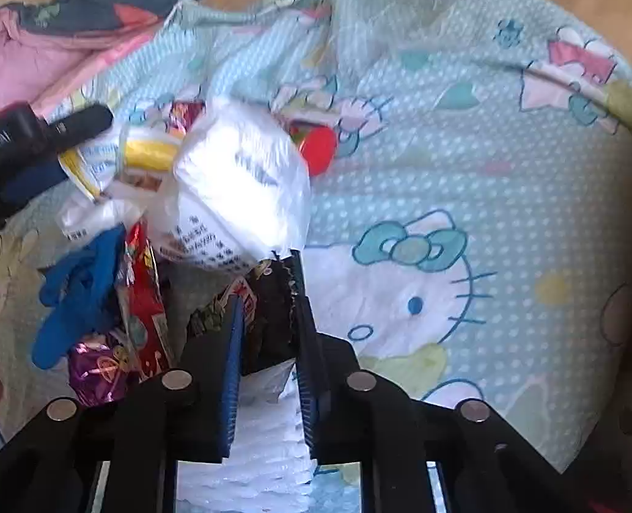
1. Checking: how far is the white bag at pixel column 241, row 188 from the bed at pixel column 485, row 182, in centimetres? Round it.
11
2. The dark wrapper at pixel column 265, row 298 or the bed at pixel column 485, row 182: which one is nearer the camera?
dark wrapper
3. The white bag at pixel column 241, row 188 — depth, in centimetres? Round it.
13
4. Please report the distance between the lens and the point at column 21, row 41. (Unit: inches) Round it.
27
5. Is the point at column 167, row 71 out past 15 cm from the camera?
yes
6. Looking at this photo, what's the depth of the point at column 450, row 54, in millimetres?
212
